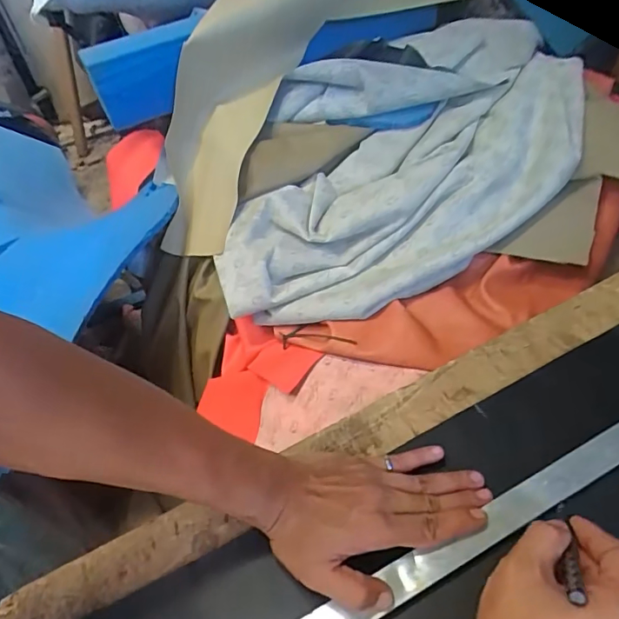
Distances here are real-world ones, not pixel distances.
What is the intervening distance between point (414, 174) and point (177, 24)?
501 millimetres

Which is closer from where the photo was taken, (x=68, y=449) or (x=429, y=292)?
(x=68, y=449)

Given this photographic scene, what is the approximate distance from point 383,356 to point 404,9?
0.73 m

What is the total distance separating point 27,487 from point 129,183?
82.1cm

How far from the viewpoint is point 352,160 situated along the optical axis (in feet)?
2.60

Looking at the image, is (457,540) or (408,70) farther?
(408,70)

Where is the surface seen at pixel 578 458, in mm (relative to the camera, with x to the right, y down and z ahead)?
(226, 125, 411)

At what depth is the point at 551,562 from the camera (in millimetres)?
298

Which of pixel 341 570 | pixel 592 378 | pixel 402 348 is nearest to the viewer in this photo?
pixel 341 570

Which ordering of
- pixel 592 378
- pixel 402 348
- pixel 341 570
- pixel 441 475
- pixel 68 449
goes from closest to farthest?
pixel 68 449
pixel 341 570
pixel 441 475
pixel 592 378
pixel 402 348

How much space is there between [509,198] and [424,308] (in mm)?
220

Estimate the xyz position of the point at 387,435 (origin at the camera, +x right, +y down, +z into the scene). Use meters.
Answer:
(0.071, 0.115, 0.446)

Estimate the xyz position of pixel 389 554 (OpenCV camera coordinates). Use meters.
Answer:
(0.060, 0.184, 0.368)

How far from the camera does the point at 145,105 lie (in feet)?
2.68

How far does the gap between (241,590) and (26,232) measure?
2.512 feet

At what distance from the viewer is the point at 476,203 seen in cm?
73.7

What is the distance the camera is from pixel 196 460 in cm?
32.6

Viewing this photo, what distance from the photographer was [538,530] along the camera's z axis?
0.31 metres

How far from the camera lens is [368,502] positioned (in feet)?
1.19

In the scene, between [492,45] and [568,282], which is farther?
[492,45]

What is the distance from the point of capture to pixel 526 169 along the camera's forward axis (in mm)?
744

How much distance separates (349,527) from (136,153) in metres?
1.10

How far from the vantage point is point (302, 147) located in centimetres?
79.6
